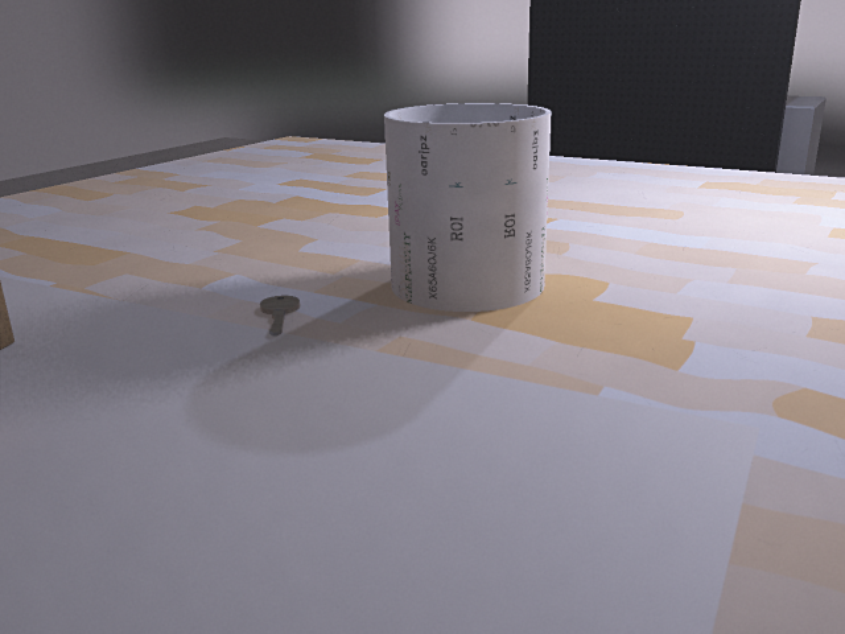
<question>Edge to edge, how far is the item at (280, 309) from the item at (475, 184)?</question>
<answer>About 5.2 cm</answer>
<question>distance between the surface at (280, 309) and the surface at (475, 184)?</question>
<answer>About 11.9 cm</answer>
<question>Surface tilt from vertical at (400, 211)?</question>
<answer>About 0 deg</answer>
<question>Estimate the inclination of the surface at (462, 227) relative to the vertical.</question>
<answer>About 0 deg</answer>
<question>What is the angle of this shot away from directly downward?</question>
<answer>About 68 deg</answer>
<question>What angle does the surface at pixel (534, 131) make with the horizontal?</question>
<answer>About 90 deg</answer>
